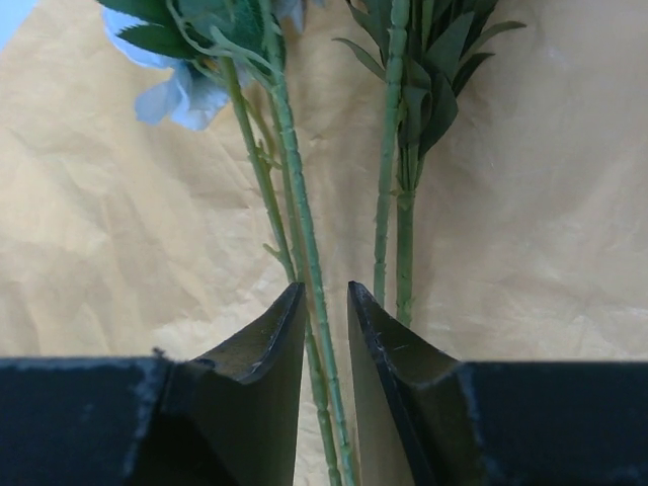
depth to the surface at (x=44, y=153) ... 24.6 cm
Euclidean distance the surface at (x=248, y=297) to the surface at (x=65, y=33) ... 19.3 cm
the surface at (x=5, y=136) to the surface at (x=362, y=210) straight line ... 24.3 cm
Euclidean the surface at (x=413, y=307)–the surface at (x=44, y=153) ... 24.3 cm
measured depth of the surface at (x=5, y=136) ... 25.3 cm
